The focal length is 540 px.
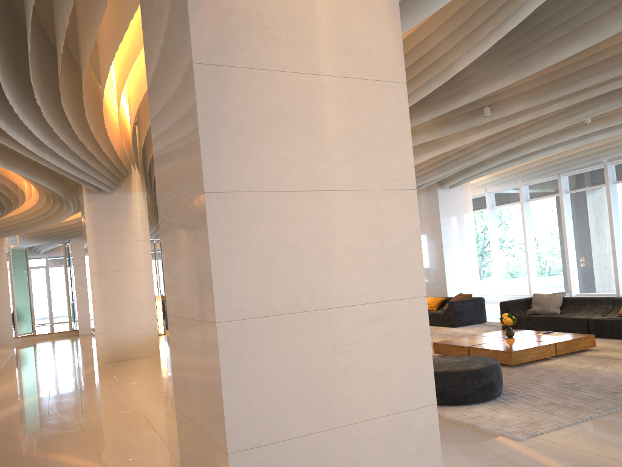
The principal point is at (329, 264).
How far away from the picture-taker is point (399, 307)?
3.04 m

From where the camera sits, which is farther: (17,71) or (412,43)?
(17,71)

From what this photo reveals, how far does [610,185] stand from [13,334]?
764 inches

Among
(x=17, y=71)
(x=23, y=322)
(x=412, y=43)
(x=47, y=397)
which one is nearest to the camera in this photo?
(x=412, y=43)

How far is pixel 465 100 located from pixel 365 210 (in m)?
4.85

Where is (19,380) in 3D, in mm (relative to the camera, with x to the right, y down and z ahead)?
(-5626, 2109, 9779)

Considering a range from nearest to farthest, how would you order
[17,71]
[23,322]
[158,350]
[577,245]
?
[17,71] < [158,350] < [577,245] < [23,322]

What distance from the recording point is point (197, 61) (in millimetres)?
2594

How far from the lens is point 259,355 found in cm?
265

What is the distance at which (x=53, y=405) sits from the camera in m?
7.27

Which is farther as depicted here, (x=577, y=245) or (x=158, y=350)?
(x=577, y=245)

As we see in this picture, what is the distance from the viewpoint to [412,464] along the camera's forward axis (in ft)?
9.92

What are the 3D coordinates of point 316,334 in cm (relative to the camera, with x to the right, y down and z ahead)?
(-7, 36, 280)

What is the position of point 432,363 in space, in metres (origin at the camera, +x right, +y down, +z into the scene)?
(0.59, 0.57, 3.12)

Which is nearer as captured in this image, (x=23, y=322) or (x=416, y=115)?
(x=416, y=115)

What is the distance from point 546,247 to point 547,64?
1023cm

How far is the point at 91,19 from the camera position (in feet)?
16.9

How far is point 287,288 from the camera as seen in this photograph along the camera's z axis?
8.99 feet

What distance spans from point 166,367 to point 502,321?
5.89 meters

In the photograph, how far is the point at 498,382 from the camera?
5.43 m

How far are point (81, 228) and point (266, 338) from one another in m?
17.7

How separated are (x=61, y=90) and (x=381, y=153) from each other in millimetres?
5024

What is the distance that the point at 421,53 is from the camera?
600cm
